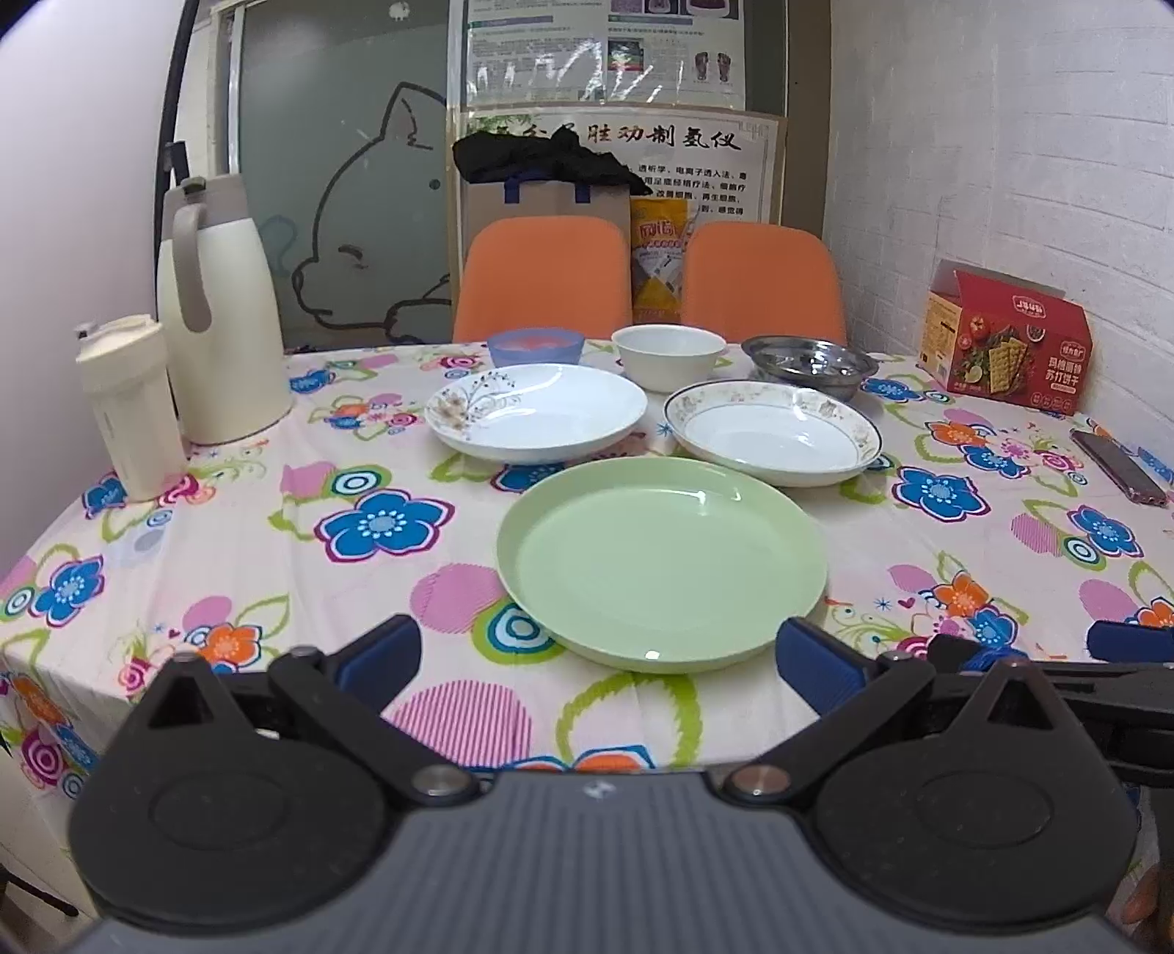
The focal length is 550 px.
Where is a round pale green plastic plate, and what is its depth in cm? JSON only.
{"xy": [661, 562], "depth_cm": 31.3}
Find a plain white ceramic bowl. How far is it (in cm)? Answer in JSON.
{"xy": [668, 356], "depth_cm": 50.2}
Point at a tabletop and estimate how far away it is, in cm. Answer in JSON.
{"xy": [243, 528], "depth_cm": 32.9}
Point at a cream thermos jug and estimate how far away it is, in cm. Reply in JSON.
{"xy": [221, 315], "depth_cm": 39.2}
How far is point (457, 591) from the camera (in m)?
0.288
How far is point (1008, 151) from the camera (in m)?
0.607
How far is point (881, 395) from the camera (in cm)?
56.8
